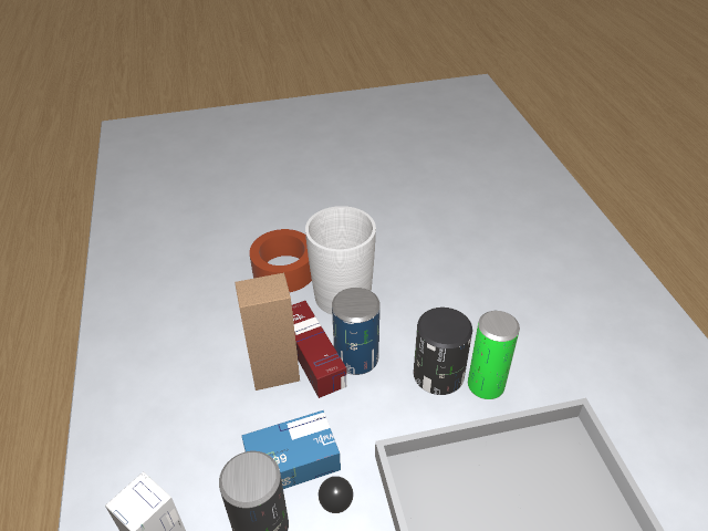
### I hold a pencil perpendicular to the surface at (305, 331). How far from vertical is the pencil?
About 0 degrees

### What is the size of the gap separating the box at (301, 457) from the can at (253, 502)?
About 5 millimetres

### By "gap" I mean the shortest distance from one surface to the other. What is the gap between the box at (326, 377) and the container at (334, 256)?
About 28 millimetres

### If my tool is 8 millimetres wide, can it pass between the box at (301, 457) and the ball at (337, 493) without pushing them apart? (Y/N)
Y

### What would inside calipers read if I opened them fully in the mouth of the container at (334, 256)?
About 96 millimetres

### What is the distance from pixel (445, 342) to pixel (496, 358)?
About 70 millimetres

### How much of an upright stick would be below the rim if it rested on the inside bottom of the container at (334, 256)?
About 138 millimetres

